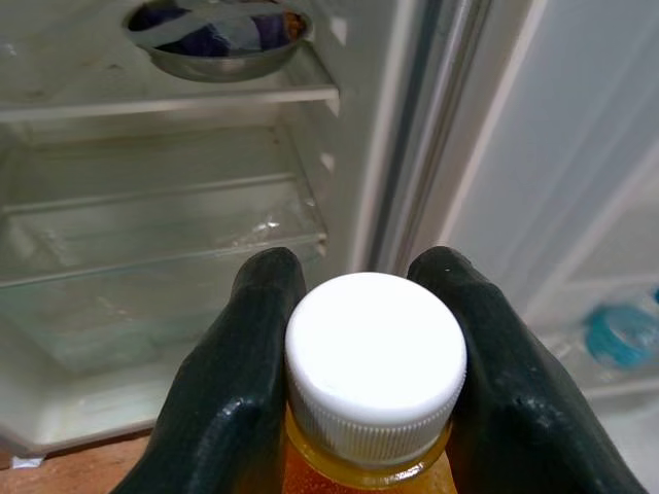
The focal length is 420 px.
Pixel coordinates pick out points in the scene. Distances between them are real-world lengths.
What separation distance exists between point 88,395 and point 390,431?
67.0 cm

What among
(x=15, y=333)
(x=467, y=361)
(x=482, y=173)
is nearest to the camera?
(x=467, y=361)

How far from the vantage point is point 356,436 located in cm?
6.1

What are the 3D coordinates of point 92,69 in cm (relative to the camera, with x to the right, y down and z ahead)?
(-20.1, -14.7, 35.1)

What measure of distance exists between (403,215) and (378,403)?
0.279 meters

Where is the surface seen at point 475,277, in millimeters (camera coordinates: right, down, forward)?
(27, 6, 78)

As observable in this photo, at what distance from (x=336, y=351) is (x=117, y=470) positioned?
0.676m

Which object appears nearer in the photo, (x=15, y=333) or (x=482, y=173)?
(x=482, y=173)

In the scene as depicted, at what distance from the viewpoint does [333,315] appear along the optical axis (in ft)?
0.222

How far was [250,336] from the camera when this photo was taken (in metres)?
0.064

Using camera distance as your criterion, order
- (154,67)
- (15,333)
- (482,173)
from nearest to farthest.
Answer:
(482,173), (154,67), (15,333)

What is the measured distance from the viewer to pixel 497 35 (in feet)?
0.698

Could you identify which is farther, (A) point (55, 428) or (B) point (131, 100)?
(A) point (55, 428)

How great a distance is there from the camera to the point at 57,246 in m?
0.540

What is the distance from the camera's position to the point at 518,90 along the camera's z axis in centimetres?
22.3

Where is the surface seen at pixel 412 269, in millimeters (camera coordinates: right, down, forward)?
(19, 6, 97)

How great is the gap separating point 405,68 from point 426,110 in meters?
0.031

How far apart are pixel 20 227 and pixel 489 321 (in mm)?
626

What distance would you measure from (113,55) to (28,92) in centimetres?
7.4

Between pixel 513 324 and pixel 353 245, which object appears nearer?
pixel 513 324

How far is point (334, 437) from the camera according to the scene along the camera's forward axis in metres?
0.063

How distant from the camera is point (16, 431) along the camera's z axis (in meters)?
0.535

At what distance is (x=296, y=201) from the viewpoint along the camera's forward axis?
545 mm
